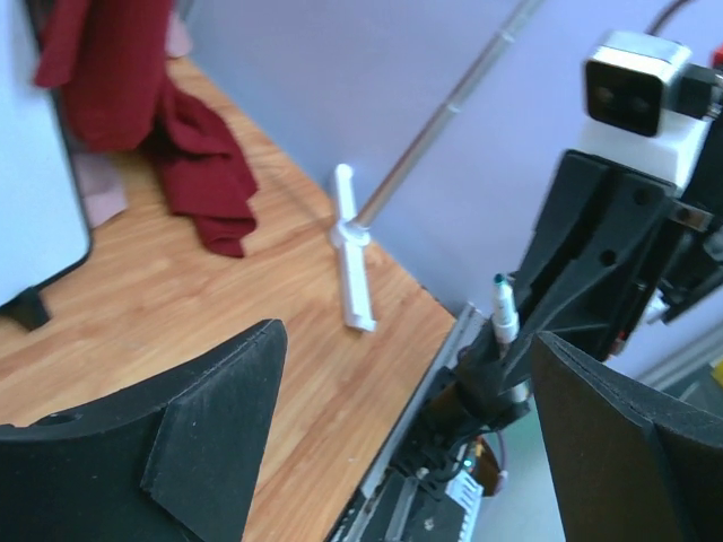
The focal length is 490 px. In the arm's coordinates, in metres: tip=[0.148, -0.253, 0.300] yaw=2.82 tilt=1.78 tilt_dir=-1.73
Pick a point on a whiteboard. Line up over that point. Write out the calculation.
Whiteboard: at (5, 234)
Spot straight below the gripper: below the picture
Offset right in the picture ≈ -0.187 m
Offset up in the picture ≈ 0.172 m
Picture right, in the arm's axes = (cos(yaw), sin(yaw)) = (cos(2.82), sin(2.82)) = (-0.949, 0.316)
Picture up, in the arm's axes = (-sin(yaw), cos(yaw)) = (-0.316, -0.949)
Move = offset right × picture right + offset up × picture up = -0.187 × (-0.949, 0.316) + 0.172 × (-0.316, -0.949) = (0.123, -0.222) m
Target = tip + move = (0.148, -0.253) + (0.123, -0.222) = (0.271, -0.475) m
Length of the move = √(0.123² + (-0.222)²) = 0.254 m
Lined up before the move (within 0.02 m)? 0.254 ≥ 0.02, so no
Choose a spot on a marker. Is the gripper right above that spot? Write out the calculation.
Marker: at (503, 298)
Spot straight below the gripper: below the picture
Offset right in the picture ≈ 0.049 m
Offset up in the picture ≈ 0.055 m
Picture right, in the arm's axes = (cos(yaw), sin(yaw)) = (cos(2.82), sin(2.82)) = (-0.949, 0.316)
Picture up, in the arm's axes = (-sin(yaw), cos(yaw)) = (-0.316, -0.949)
Move = offset right × picture right + offset up × picture up = 0.049 × (-0.949, 0.316) + 0.055 × (-0.316, -0.949) = (-0.064, -0.037) m
Target = tip + move = (0.148, -0.253) + (-0.064, -0.037) = (0.084, -0.290) m
Length of the move = √((-0.064)² + (-0.037)²) = 0.074 m
Lined up (within 0.02 m)? 0.074 ≥ 0.02, so no
